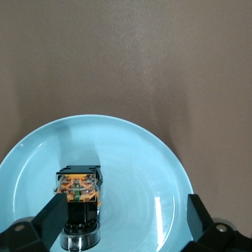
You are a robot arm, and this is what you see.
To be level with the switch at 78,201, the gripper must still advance 0.006 m.
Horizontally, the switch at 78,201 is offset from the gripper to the left.
